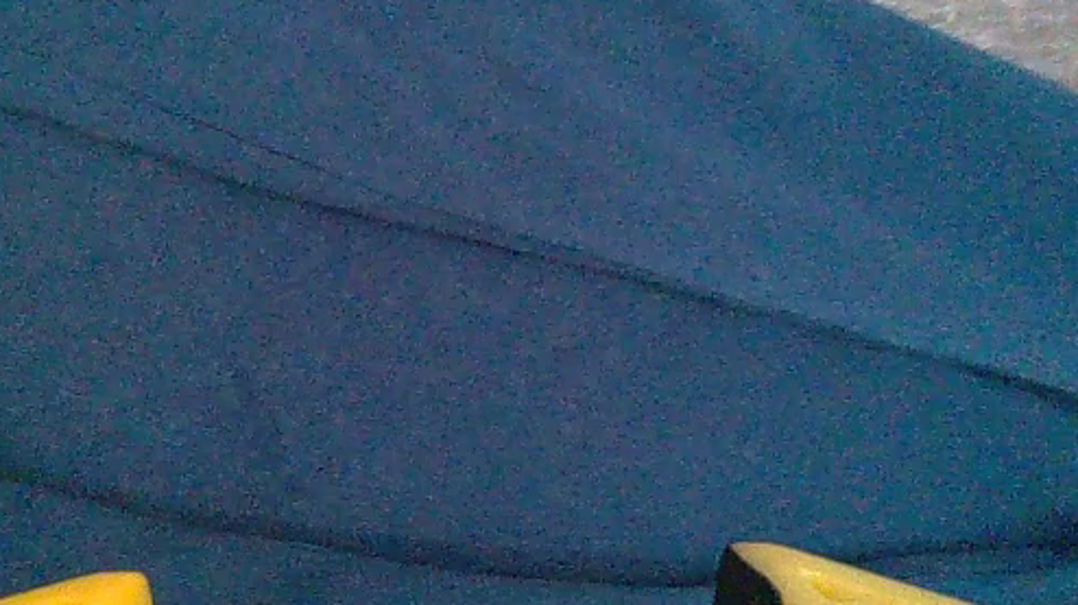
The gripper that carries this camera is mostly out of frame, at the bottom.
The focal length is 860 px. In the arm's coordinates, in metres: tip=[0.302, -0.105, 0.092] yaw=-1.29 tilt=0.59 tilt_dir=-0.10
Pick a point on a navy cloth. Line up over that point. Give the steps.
Navy cloth: pixel (284, 208)
Spot straight below the gripper: (342, 488)
Offset right in the picture ≈ -0.012 m
Offset up in the picture ≈ 0.056 m
Picture right, in the arm's axes = (cos(yaw), sin(yaw)) = (cos(-1.29), sin(-1.29)) = (0.277, -0.961)
Picture up, in the arm's axes = (-sin(yaw), cos(yaw)) = (0.961, 0.277)
Move = offset right · picture right + offset up · picture up = -0.012 · (0.277, -0.961) + 0.056 · (0.961, 0.277) = (0.050, 0.027) m
Goal = tip + move = (0.302, -0.105) + (0.050, 0.027) = (0.352, -0.078) m
Length of the move = √(0.050² + 0.027²) = 0.057 m
Already lined up (within 0.02 m)? 0.057 ≥ 0.02, so no
